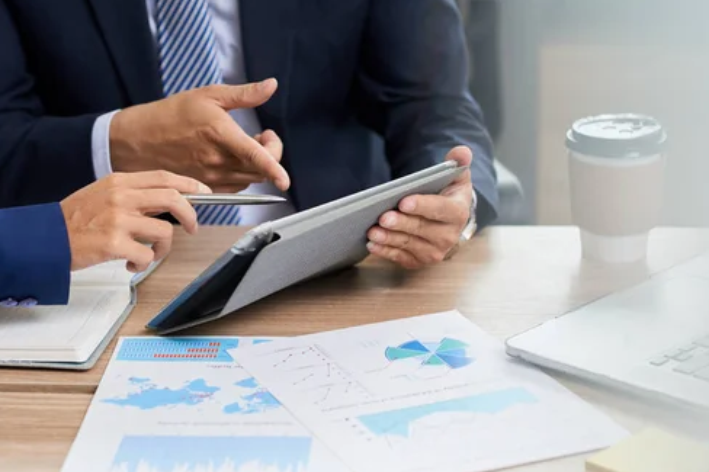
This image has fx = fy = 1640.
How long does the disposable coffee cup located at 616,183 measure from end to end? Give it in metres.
0.13
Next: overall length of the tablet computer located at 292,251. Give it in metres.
0.29
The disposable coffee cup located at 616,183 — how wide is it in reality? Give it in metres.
0.08
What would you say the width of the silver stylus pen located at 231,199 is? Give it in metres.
0.01
